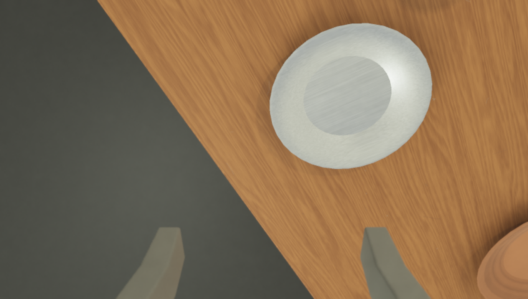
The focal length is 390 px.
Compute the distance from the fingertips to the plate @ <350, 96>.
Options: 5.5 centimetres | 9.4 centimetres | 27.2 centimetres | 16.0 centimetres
27.2 centimetres
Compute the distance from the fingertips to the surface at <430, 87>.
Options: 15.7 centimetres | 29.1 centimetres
29.1 centimetres
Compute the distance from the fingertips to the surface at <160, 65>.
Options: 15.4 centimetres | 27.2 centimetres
27.2 centimetres
